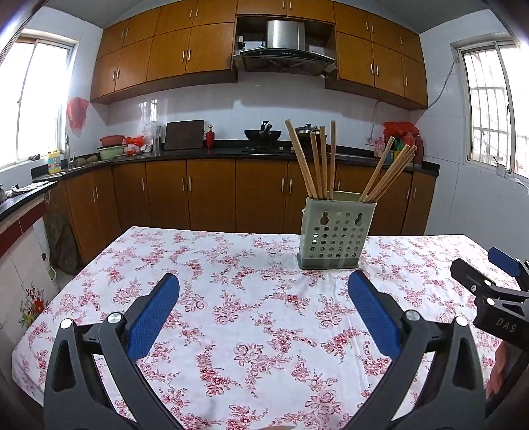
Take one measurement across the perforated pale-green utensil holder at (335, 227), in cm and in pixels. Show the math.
Real size ~ 15.2 cm
Opposite edges: (331, 268), (341, 191)
Size in the image = sqrt((341 - 331)**2 + (268 - 191)**2) = 78 px
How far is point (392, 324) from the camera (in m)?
0.063
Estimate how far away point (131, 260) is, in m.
0.349
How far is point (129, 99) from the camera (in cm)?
167.1
